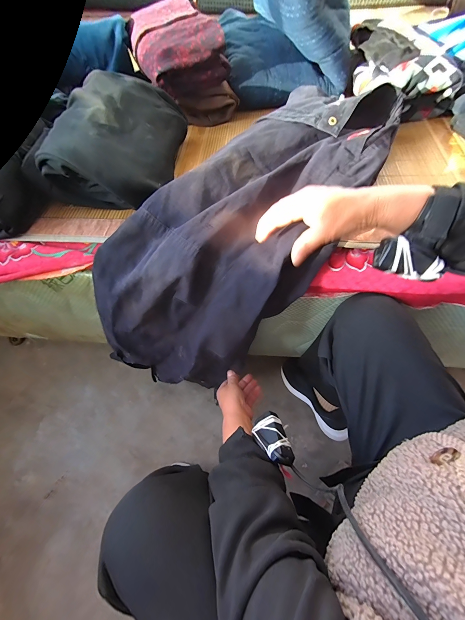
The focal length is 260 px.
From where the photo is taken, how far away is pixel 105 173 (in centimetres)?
36.2

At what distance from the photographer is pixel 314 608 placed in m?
0.166

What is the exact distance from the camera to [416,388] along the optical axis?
343mm

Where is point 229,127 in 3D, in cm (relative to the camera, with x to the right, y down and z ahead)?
(-0.7, -41.6, 58.8)

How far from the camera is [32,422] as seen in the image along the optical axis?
0.779 metres

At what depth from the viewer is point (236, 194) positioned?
1.192 ft

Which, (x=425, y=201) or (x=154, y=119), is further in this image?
(x=154, y=119)

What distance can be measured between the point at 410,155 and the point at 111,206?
575 millimetres

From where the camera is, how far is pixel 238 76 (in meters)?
0.569

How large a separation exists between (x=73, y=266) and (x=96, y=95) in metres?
0.272

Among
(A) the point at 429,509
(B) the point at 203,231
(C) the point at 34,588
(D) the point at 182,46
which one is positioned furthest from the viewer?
(C) the point at 34,588

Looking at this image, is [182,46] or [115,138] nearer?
[115,138]

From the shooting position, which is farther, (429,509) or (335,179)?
(335,179)

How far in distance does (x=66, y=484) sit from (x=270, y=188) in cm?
88.6

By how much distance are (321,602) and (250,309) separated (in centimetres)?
29.0

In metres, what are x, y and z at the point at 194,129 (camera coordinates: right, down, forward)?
(-0.088, -0.410, 0.587)

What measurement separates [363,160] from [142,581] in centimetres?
59.6

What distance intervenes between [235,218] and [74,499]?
2.697 ft

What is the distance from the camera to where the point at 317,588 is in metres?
0.182

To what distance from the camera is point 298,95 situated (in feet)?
1.578

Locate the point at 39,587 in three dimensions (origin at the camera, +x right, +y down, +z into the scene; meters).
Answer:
(-0.445, 0.638, 0.594)

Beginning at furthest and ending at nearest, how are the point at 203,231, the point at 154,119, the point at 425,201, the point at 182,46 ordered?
the point at 182,46 → the point at 154,119 → the point at 203,231 → the point at 425,201

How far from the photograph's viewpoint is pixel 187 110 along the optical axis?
0.567 meters
